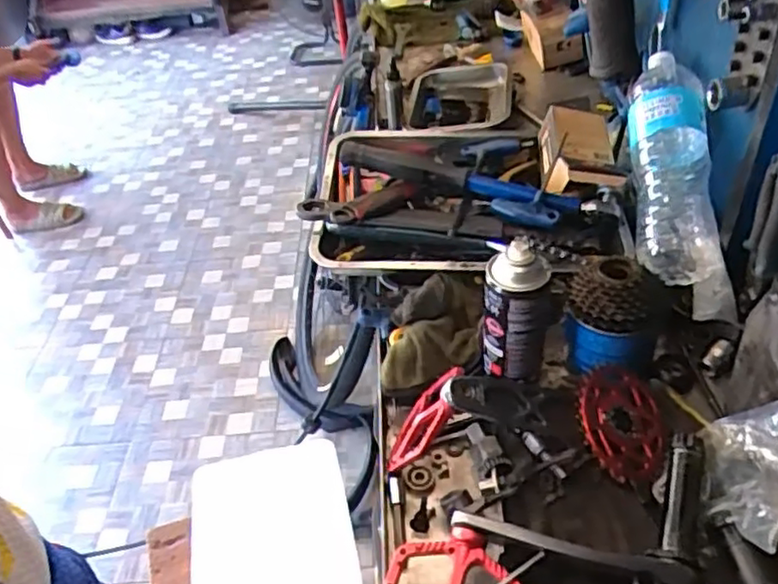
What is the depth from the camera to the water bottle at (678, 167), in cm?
80.5
